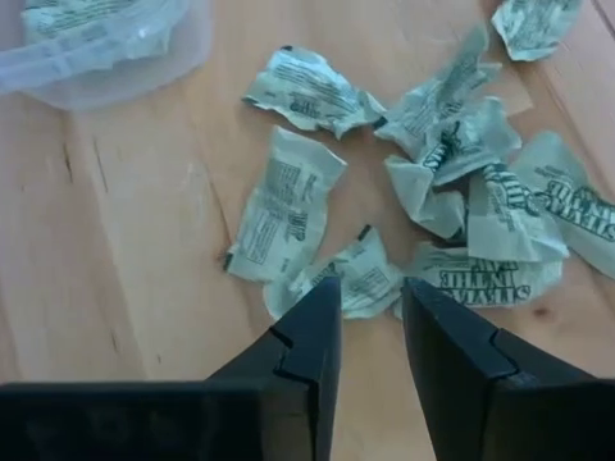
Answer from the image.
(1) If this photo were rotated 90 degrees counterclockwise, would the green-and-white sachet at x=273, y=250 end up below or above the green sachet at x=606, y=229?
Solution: Below.
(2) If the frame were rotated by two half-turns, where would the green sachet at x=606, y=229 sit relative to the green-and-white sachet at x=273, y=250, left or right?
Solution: Right.
